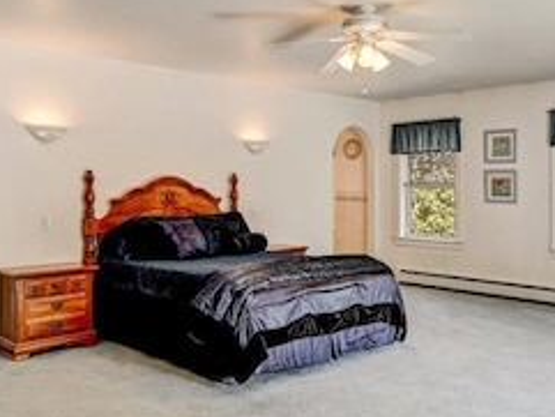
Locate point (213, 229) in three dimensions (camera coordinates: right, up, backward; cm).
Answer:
(-61, -18, -623)

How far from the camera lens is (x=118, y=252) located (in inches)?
226

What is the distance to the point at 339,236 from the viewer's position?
8487mm

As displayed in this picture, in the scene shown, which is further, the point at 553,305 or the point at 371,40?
the point at 553,305

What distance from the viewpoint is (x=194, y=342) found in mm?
4607

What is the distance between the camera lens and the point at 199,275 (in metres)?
4.80

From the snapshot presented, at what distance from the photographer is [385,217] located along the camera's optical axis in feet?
29.0

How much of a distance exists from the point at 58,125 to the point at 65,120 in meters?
0.12

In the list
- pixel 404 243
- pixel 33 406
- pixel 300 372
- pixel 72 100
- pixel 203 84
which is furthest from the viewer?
pixel 404 243

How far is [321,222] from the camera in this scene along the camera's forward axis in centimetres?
801

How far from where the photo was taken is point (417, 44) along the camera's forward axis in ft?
17.5

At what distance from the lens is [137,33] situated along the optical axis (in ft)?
15.9

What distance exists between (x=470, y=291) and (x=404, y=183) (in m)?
1.65

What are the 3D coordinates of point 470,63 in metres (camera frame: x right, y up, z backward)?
(1.79, 1.35, -6.10)

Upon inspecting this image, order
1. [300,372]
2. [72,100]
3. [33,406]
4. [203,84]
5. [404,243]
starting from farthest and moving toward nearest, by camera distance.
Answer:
[404,243] > [203,84] > [72,100] > [300,372] > [33,406]

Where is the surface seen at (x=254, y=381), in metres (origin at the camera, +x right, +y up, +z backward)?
(-0.15, -1.12, -4.38)

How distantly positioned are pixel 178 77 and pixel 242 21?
2030mm

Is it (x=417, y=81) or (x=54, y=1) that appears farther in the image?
(x=417, y=81)

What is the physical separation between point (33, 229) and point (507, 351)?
3920 mm

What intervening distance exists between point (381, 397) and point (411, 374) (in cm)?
57

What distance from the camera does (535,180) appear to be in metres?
7.40

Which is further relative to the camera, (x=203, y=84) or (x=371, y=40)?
(x=203, y=84)

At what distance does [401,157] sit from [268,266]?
168 inches
